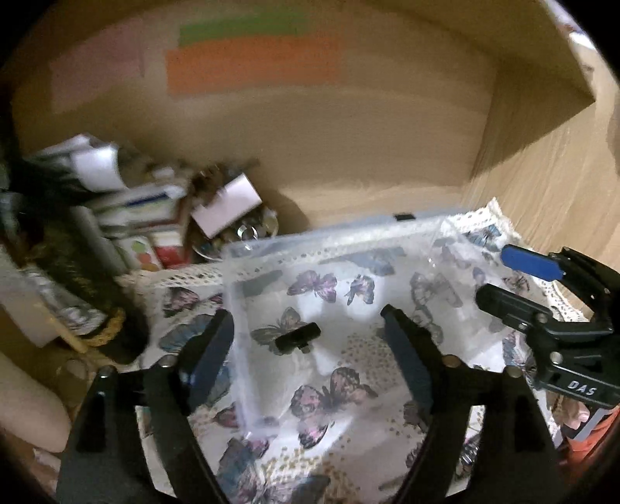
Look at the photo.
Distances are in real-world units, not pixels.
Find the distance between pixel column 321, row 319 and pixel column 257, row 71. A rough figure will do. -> 11 inches.
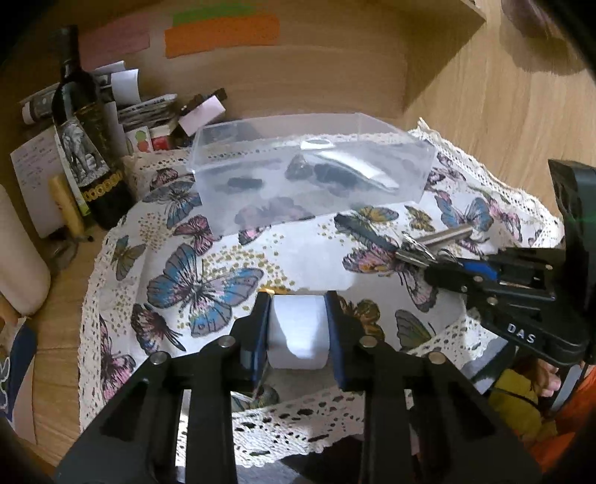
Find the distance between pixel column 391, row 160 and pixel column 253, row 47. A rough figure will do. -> 13 inches.
